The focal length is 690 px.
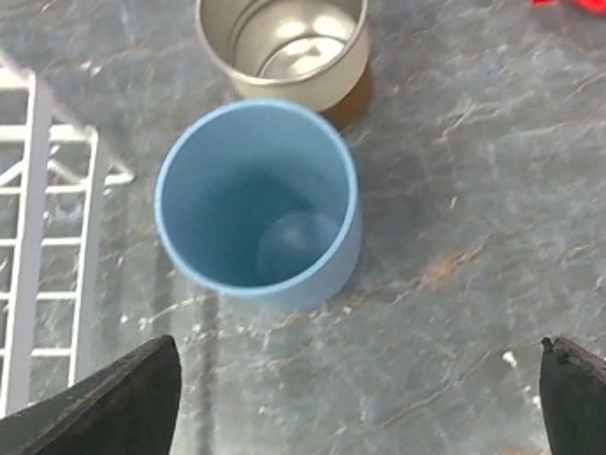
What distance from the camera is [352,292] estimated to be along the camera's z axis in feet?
1.162

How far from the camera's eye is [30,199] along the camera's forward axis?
27.9cm

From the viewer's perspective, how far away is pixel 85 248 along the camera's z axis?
0.326m

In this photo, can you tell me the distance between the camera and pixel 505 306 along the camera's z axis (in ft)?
1.108

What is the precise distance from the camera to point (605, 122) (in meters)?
0.354

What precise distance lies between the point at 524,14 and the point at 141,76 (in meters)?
0.219

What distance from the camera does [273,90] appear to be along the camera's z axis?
12.18 inches

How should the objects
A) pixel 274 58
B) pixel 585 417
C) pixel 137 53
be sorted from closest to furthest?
pixel 585 417 < pixel 274 58 < pixel 137 53

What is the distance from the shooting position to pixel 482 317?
338 mm

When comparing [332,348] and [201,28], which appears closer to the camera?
[201,28]

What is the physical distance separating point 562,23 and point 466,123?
0.078 metres

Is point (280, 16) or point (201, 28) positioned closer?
point (201, 28)

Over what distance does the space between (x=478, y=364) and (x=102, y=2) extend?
304 millimetres

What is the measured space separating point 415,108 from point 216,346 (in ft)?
0.546

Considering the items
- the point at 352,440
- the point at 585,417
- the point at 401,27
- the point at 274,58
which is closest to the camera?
the point at 585,417

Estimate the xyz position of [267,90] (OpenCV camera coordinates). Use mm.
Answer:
(-15, -60, 311)

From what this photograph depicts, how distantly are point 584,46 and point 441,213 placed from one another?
0.398ft

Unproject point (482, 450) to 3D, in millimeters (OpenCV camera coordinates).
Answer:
(87, 109, 321)

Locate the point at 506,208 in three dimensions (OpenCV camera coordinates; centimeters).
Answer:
(10.6, -1.0, 35.1)

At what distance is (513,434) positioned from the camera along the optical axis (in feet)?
1.050

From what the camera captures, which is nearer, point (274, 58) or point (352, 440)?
point (352, 440)

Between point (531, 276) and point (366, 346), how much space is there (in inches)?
3.60

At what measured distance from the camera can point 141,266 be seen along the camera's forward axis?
380 millimetres
